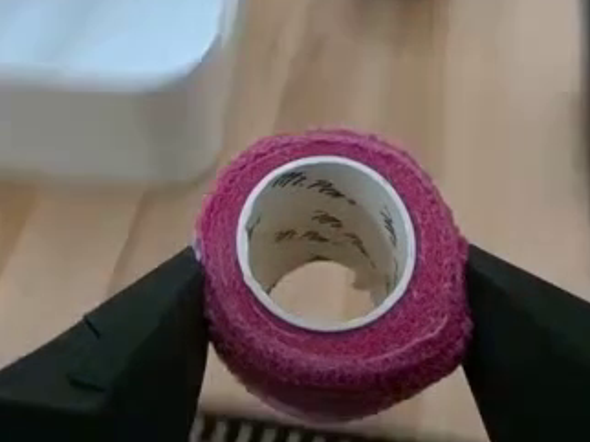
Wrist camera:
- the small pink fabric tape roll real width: 42 millimeters
